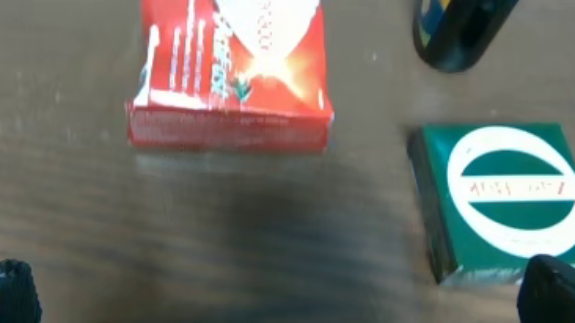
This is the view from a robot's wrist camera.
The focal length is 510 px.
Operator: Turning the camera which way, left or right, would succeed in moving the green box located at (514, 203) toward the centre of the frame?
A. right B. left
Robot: A
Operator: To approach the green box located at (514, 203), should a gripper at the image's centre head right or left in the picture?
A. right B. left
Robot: A
